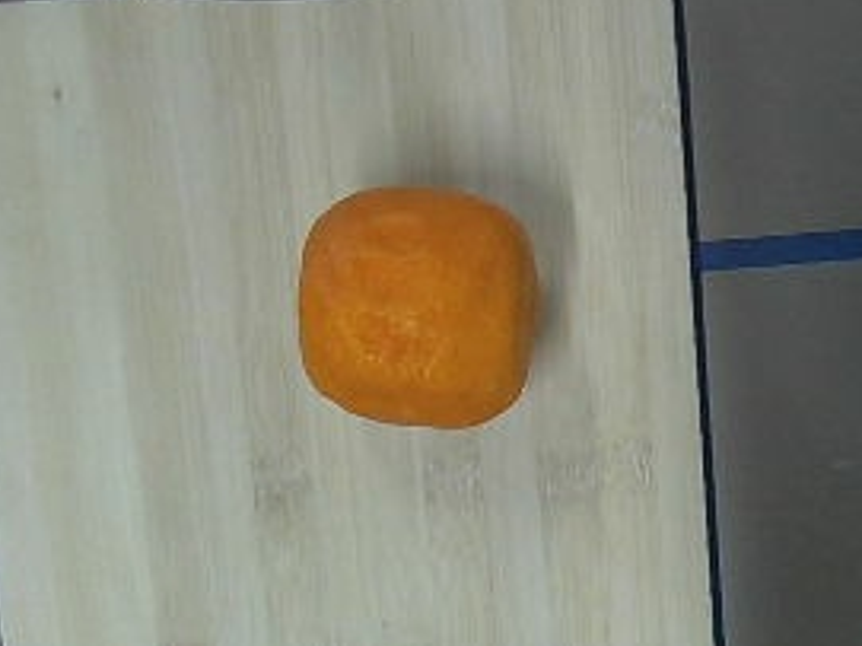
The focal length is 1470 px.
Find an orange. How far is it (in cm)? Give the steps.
Pixel: (415, 307)
Edges: (297, 307), (539, 307)
Size in the image = 539 - 297 = 242 px
True size ≈ 7.0 cm
Distance from the camera = focal length × true size / size in the image = 1470 × 7.0 / 242 = 42.5 cm
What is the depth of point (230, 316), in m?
0.490
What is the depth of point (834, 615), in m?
0.517
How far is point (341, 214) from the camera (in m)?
0.429
